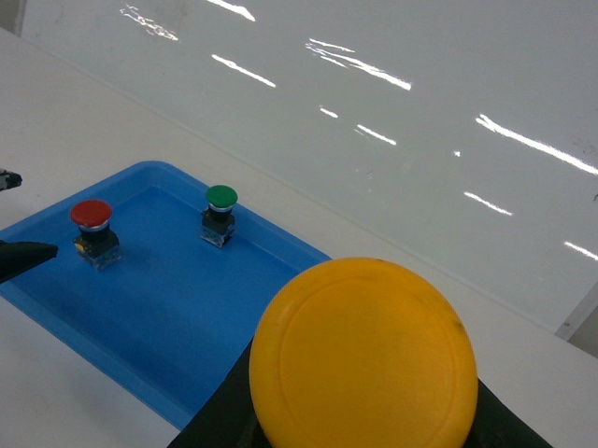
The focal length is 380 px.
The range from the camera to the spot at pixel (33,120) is 58.1 centimeters.
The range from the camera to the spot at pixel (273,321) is 6.8 centimeters.
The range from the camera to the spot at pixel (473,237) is 56.2 centimeters.
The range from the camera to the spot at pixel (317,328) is 6.6 centimeters.
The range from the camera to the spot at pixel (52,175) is 50.6 centimeters.
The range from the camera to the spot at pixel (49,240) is 41.9 centimeters.
